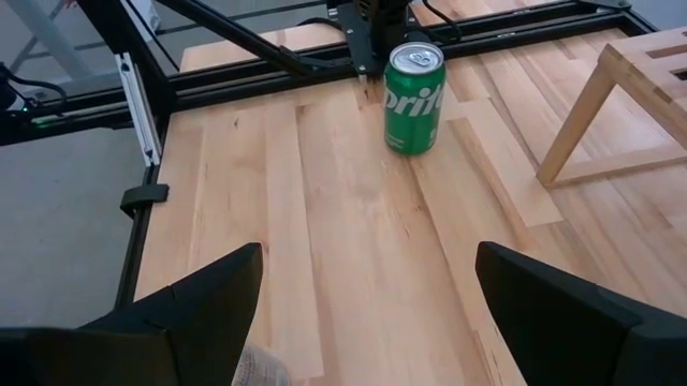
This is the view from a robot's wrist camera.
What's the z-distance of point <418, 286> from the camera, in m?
Point <418, 286> sits 0.345 metres from the camera.

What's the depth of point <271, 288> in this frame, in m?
The range from the camera to point <271, 288> is 0.361 metres.

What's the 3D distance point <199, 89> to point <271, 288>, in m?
The direct distance between point <199, 89> and point <271, 288> works out to 0.365 metres.

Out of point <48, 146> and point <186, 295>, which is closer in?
Measured from the camera, the closer of point <48, 146> and point <186, 295> is point <186, 295>.

